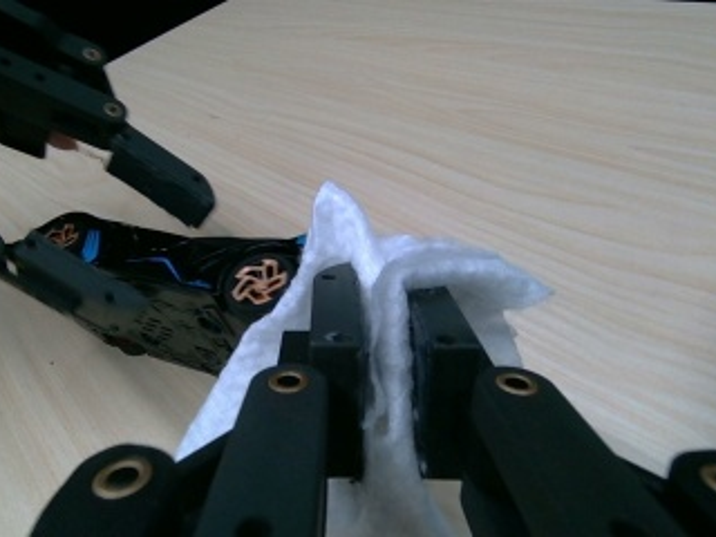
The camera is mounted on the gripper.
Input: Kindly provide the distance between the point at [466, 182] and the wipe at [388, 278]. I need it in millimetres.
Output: Just about 178 millimetres.
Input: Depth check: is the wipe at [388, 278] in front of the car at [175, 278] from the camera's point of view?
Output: Yes
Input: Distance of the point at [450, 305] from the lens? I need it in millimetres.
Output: Looks like 87 millimetres.
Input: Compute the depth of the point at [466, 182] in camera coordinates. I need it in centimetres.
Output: I'd say 25.7 centimetres.
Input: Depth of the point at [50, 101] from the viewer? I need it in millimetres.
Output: The point at [50, 101] sits about 153 millimetres away.
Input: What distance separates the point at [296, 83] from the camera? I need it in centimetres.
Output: Around 37.5 centimetres.
